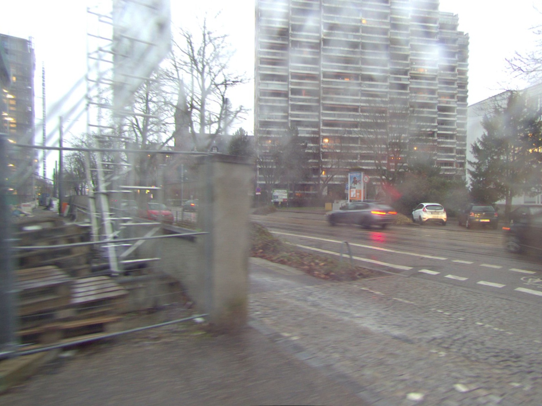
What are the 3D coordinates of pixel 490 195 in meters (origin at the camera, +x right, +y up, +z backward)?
(16.38, 0.55, -23.88)

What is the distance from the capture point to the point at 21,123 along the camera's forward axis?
6245 centimetres

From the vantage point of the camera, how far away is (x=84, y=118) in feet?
26.1

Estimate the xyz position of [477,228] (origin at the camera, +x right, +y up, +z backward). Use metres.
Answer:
(11.94, -1.44, -18.55)

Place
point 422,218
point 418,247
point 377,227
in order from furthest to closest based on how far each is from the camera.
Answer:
point 422,218
point 377,227
point 418,247

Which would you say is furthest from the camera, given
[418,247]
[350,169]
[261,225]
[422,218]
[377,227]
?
[350,169]

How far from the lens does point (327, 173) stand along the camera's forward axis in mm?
59349

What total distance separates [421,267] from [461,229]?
42.4 feet

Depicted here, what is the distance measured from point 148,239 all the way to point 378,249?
7.45 metres

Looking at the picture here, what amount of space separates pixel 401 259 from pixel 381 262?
0.71m

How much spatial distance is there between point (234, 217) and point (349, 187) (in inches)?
723

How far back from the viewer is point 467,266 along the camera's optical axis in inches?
322

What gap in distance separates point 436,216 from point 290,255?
16.2m

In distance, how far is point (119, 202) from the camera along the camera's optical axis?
9471 mm

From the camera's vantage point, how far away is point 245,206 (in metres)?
50.7

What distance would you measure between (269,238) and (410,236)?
6.91 meters

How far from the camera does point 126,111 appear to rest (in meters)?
6.53

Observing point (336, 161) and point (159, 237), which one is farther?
point (336, 161)

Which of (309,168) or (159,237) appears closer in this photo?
(159,237)

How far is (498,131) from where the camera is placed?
71.1 feet

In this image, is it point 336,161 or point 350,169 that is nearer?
point 350,169

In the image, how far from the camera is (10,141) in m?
60.4

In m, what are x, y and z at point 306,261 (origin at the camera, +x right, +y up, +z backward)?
(0.95, -1.48, -8.73)
